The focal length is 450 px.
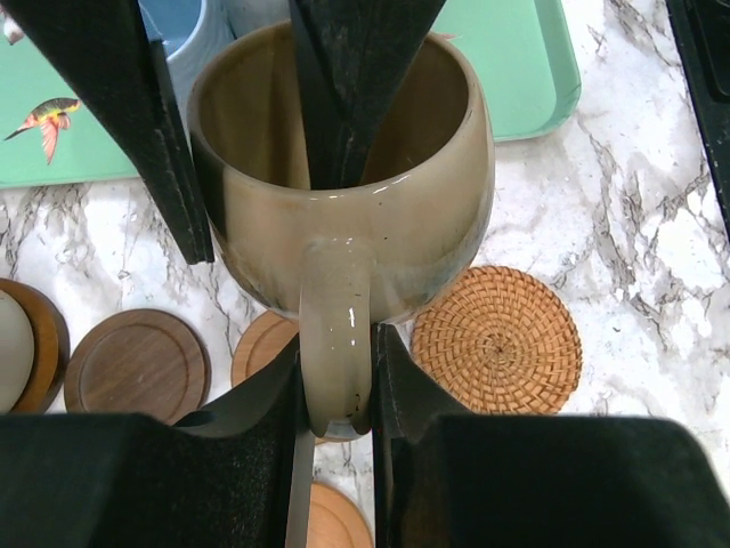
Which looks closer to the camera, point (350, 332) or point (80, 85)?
point (80, 85)

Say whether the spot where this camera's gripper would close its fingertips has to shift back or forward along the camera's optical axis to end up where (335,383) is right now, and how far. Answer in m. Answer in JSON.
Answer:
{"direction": "back", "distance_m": 0.054}

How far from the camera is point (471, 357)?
11.13 inches

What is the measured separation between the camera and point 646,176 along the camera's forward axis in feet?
1.042

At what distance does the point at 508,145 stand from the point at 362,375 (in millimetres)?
275

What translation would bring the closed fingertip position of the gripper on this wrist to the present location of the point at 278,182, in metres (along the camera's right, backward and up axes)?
(-0.029, -0.028, 0.057)

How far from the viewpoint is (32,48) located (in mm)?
336

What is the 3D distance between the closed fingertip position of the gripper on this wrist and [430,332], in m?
0.146

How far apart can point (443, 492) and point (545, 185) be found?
12.60 inches

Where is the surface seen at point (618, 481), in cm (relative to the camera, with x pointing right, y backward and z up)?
(1.7, -3.1, -1.4)

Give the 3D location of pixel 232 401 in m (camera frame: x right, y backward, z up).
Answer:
(-0.025, -0.082, -0.022)

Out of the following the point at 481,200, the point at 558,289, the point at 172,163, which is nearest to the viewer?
the point at 172,163

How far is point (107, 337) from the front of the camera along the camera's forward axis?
0.284 meters

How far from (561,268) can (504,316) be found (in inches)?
2.13

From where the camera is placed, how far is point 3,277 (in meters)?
0.298

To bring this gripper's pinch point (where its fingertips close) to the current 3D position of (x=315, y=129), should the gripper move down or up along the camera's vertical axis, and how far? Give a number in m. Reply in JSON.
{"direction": "up", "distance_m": 0.057}

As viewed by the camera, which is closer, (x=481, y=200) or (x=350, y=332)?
(x=350, y=332)

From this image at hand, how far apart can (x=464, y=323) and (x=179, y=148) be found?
0.229m

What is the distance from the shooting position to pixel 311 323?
0.103 meters

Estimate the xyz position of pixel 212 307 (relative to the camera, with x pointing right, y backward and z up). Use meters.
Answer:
(-0.103, -0.295, -0.018)

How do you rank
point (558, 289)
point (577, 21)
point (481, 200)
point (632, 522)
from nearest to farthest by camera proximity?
point (632, 522)
point (481, 200)
point (558, 289)
point (577, 21)

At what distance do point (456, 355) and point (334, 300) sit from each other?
0.194m

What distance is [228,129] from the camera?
0.149 metres

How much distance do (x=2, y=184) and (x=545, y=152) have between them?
37.9 centimetres

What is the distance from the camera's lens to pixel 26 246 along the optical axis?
0.998 feet

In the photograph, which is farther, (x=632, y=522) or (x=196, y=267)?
(x=196, y=267)

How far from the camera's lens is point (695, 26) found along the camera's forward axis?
34.5 centimetres
